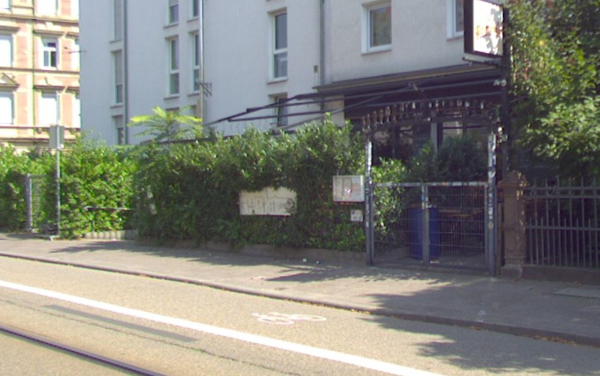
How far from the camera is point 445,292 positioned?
414 inches

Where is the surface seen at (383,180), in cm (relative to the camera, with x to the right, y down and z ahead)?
(155, -14, 1330)

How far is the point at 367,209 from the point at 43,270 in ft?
23.2

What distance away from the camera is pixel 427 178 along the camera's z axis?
1412 centimetres

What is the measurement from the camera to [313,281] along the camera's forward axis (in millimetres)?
12471

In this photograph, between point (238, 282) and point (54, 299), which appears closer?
point (54, 299)

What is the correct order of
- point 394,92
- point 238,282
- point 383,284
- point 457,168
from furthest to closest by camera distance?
point 394,92
point 457,168
point 238,282
point 383,284

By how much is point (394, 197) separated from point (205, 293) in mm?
3907

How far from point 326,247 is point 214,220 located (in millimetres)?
3448

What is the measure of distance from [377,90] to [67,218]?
9541 mm

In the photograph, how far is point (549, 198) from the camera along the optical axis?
10.4m

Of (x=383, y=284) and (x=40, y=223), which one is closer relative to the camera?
(x=383, y=284)

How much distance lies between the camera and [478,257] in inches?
537

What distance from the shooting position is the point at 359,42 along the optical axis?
21261 millimetres

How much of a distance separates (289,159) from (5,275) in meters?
5.66

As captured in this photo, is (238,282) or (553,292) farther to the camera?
(238,282)

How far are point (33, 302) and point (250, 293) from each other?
296 cm

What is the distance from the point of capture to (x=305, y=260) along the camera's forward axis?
14220mm

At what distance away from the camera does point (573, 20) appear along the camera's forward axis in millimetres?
12001

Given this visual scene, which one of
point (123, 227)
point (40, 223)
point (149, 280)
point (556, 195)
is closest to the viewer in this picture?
point (556, 195)

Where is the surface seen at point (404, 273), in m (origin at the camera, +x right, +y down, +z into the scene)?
(1.79, 1.41, 12.36)

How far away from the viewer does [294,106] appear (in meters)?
23.5

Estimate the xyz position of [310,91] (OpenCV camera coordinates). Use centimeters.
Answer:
(37, -292, 2296)
